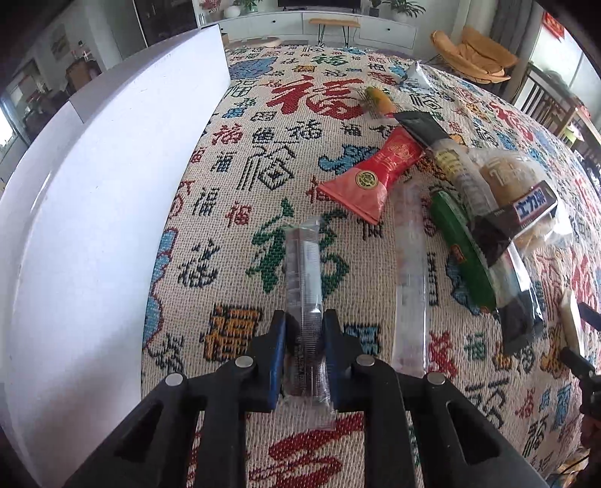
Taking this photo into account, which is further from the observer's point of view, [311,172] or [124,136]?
[311,172]

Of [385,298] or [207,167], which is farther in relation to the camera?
[207,167]

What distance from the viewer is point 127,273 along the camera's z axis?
11.0 centimetres

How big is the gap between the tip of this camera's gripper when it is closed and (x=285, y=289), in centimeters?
2.0

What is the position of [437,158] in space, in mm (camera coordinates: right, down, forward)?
(102, -76, 145)

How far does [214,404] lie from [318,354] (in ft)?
0.209

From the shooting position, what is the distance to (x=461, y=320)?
124mm

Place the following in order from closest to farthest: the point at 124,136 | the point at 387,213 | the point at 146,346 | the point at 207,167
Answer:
the point at 124,136 → the point at 146,346 → the point at 387,213 → the point at 207,167

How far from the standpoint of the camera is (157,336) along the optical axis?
0.123 metres

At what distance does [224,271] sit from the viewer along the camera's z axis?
0.461 ft

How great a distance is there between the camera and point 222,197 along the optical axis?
0.163 metres

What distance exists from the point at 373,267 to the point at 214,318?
0.338 ft

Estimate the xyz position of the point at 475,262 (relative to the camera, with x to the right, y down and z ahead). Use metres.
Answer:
(0.111, 0.003, 0.120)

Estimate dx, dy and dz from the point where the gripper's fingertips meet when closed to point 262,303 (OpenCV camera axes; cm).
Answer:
(-2.4, -0.8, 0.2)

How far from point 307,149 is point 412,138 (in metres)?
0.091

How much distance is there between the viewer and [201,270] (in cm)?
14.1

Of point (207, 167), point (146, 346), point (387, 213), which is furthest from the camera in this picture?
point (207, 167)

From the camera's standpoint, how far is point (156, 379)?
11.1cm

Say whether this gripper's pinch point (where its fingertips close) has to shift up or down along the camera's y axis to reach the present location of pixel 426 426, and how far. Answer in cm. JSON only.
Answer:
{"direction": "down", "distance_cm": 1.8}

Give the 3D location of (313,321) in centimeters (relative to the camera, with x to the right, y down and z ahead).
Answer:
(0.5, 3.2, 11.5)

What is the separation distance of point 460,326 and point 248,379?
133mm

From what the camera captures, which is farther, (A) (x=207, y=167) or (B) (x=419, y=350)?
(A) (x=207, y=167)

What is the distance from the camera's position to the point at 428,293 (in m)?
0.133

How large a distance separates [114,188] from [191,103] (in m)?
0.125

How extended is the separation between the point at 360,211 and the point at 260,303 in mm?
80

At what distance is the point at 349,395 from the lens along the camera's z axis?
0.066m

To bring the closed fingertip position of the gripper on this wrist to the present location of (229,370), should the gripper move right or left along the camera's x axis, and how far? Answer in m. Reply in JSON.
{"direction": "left", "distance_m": 0.026}
